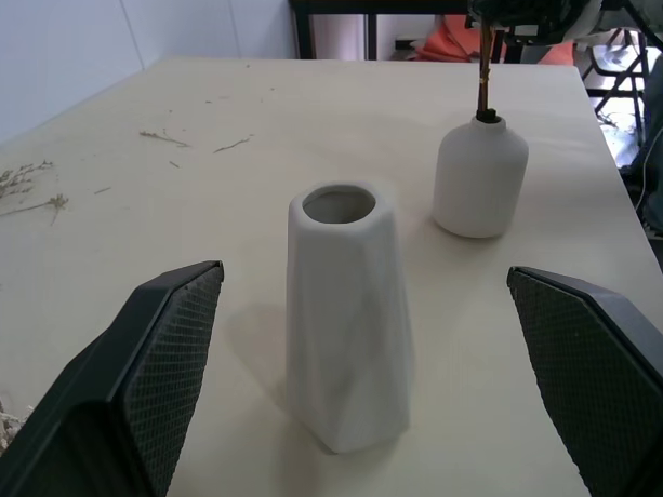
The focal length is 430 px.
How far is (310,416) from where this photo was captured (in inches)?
8.04

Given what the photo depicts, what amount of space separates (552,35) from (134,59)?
0.724 m

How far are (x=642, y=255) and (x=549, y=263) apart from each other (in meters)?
0.077

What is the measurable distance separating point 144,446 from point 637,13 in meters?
0.463

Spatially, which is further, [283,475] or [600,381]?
[283,475]

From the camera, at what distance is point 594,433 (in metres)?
0.069

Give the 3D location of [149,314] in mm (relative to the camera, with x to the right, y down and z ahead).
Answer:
(-30, 11, 71)

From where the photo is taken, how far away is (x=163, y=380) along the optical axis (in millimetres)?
69

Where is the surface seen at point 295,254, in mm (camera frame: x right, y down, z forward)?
(-14, 2, 164)

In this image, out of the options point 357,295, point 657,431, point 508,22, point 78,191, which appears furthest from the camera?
point 78,191

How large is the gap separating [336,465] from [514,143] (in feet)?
0.812

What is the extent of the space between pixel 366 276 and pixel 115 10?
0.794 meters

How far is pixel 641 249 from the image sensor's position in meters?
0.332

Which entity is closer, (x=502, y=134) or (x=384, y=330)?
(x=384, y=330)

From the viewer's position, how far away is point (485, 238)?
343 millimetres

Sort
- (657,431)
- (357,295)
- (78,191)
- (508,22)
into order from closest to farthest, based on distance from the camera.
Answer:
(657,431) → (357,295) → (508,22) → (78,191)

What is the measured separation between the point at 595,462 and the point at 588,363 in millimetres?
16

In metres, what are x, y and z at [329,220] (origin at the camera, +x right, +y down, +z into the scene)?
(-0.001, -0.012, 0.180)

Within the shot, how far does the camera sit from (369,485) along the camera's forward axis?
0.655 ft

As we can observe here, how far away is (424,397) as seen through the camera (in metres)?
0.232

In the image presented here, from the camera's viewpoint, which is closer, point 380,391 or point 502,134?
point 380,391

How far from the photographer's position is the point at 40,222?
43.8 cm

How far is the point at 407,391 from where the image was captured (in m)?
0.198
